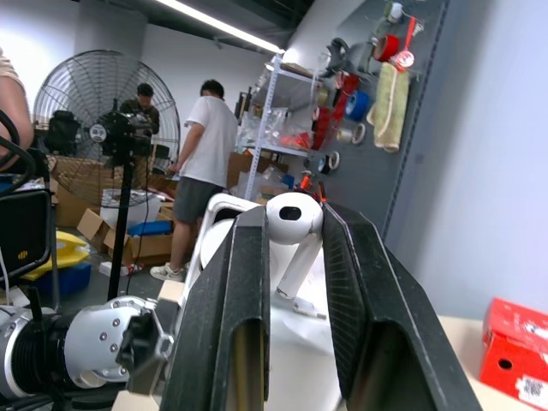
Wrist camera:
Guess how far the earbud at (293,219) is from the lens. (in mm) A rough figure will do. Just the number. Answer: 98
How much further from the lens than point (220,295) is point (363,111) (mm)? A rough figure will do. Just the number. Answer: 1146
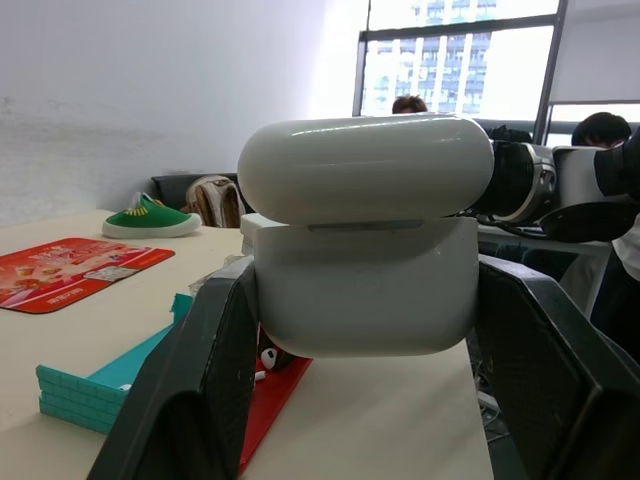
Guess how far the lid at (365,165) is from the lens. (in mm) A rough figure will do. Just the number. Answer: 73
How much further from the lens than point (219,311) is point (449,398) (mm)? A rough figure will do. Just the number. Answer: 235
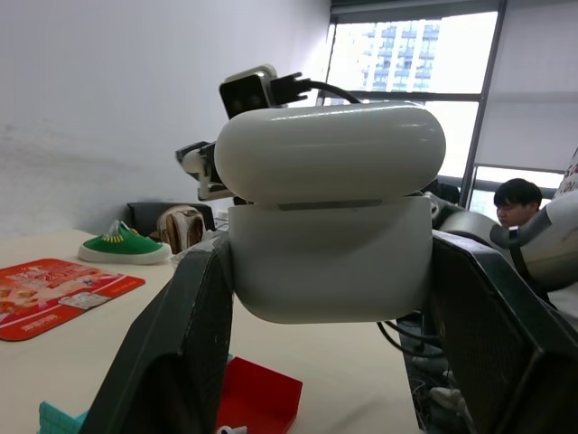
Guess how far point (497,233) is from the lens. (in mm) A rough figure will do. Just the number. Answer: 323
